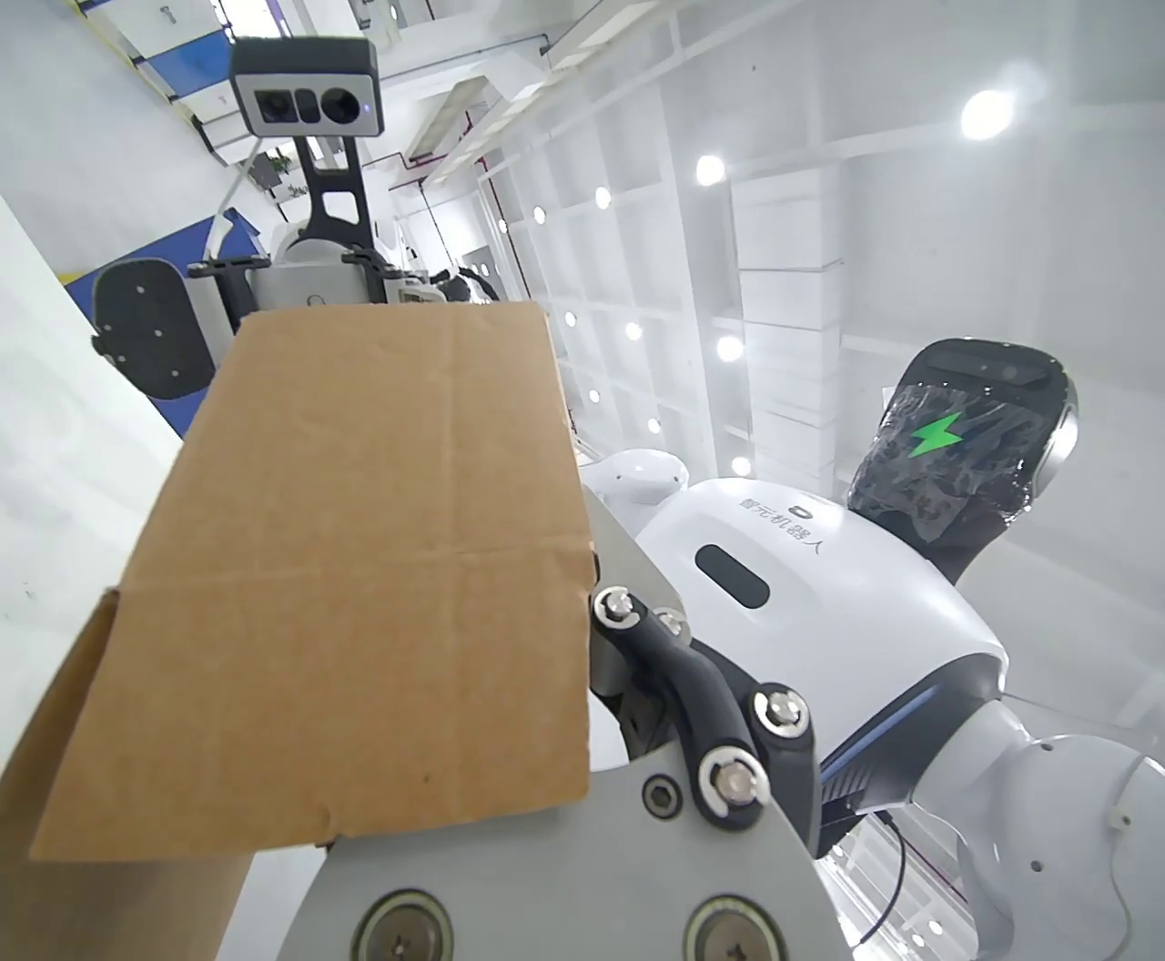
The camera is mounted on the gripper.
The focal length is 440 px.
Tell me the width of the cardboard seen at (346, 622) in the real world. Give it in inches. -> around 2.7 in
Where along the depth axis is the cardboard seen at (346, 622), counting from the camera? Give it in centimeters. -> around 6.0 cm
